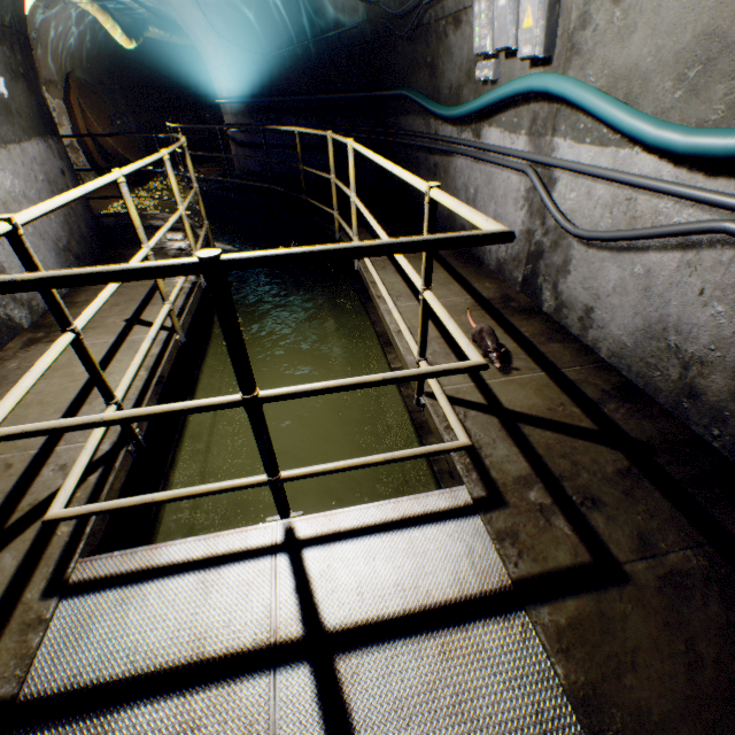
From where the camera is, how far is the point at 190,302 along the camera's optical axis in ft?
12.0

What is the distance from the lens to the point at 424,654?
1306 millimetres

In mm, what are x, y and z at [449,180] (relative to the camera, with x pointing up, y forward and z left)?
(2398, 4723, -1055)

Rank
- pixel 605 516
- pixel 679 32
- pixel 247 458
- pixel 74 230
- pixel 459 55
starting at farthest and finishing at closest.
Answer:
pixel 74 230 > pixel 459 55 > pixel 247 458 > pixel 679 32 > pixel 605 516

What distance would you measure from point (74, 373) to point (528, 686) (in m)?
3.28

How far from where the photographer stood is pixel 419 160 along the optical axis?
5.36 meters

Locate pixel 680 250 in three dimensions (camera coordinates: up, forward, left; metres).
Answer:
(0.64, 2.01, -1.71)

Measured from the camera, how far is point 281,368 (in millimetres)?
4398

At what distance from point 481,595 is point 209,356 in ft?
12.8

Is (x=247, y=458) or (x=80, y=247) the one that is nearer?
(x=247, y=458)

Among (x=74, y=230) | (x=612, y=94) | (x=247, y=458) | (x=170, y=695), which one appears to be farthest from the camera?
(x=74, y=230)

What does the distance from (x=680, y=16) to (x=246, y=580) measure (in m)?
3.31

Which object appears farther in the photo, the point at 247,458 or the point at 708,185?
the point at 247,458

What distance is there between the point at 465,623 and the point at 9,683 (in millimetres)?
1609

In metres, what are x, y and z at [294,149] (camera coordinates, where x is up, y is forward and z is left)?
(4.79, 8.09, 1.60)

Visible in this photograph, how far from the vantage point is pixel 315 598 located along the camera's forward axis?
57.6 inches

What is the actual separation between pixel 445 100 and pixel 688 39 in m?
3.16

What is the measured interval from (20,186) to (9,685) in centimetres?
414

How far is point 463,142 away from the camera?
4.04 meters

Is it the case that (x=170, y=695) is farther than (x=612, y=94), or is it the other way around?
(x=612, y=94)

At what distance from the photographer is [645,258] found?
2.22 metres

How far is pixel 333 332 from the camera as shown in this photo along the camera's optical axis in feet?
16.5

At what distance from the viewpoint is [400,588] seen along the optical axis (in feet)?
4.86
